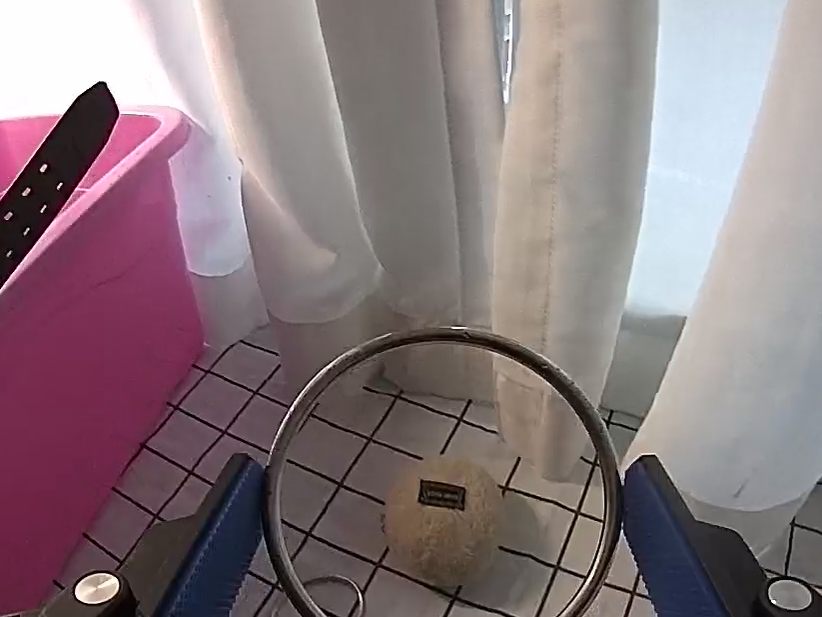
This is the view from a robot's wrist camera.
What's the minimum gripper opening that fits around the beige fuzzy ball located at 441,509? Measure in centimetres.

6.1 cm

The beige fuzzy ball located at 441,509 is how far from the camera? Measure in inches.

12.3 in

